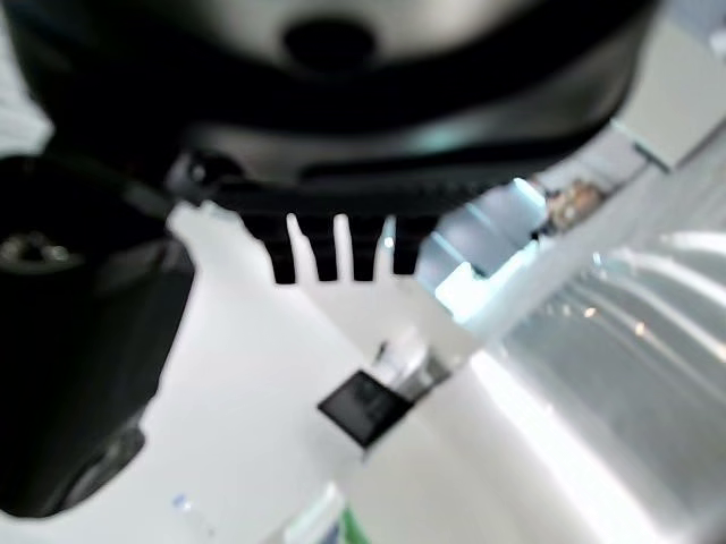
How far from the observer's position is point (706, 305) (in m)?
0.284

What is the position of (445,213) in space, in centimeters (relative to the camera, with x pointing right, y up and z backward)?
(1.9, 1.6, -7.9)

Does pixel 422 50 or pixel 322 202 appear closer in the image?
pixel 422 50

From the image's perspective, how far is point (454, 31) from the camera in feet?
0.145

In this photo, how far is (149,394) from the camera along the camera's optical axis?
8.3 centimetres

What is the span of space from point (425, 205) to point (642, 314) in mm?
392

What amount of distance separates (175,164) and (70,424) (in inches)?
2.23

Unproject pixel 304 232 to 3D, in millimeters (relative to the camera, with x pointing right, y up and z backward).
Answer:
(-16, 15, -98)

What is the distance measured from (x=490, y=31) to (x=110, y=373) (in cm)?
8.9

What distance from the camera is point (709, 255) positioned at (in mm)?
313

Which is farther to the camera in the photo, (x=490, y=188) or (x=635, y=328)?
(x=635, y=328)

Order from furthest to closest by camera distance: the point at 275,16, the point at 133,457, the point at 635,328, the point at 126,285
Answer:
the point at 635,328, the point at 133,457, the point at 126,285, the point at 275,16

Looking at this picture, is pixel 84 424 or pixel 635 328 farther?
pixel 635 328

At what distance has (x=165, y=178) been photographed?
0.210 ft

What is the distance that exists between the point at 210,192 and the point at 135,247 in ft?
0.057

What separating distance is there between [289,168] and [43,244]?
4.5 centimetres

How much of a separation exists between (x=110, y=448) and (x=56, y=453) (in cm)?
1.5

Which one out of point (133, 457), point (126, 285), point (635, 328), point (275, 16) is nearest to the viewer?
point (275, 16)

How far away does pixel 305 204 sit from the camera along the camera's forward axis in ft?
0.240

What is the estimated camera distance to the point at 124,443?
0.089 metres

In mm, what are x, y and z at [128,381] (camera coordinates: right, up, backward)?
(-51, -21, -75)

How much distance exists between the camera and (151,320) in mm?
71

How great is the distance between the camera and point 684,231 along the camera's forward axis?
38.3cm
